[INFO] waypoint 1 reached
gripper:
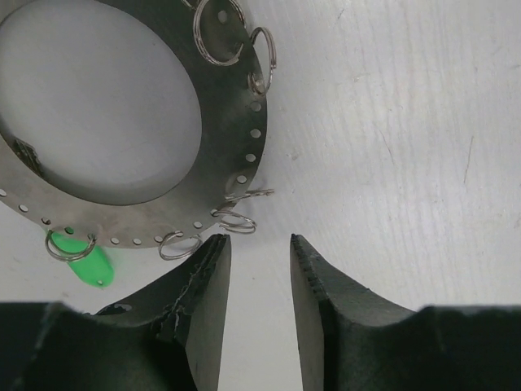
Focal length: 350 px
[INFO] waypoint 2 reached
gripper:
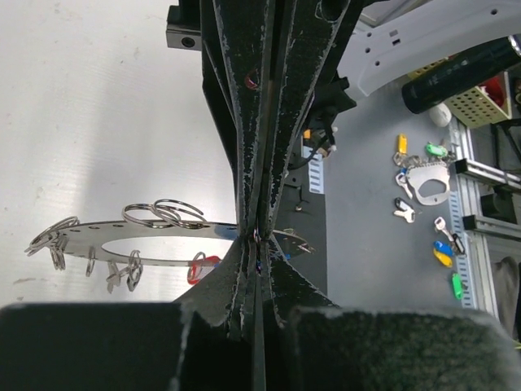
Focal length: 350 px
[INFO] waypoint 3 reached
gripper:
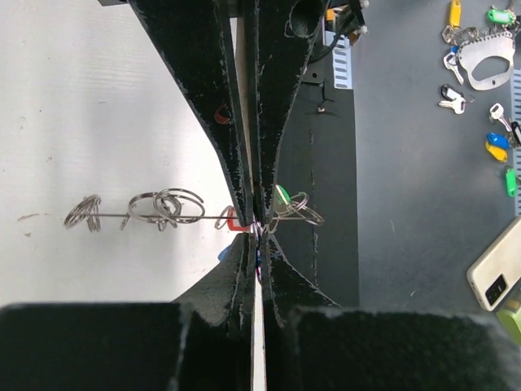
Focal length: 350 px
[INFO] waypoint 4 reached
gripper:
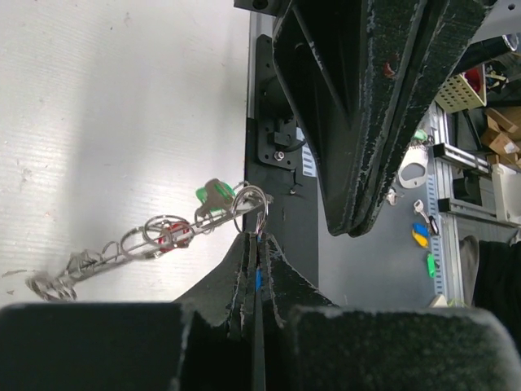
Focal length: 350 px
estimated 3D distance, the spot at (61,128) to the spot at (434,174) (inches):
28.5
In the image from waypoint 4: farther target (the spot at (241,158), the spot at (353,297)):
spot at (353,297)
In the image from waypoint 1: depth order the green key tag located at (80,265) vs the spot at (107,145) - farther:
green key tag located at (80,265)
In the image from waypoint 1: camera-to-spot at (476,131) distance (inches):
6.0
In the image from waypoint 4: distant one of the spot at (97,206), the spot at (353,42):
spot at (97,206)
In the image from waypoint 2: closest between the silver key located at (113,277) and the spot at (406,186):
silver key located at (113,277)
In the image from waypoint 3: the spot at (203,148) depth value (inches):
15.2
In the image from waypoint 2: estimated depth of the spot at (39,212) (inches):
13.8
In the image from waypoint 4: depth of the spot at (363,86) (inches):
4.0
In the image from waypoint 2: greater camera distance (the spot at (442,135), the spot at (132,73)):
spot at (442,135)
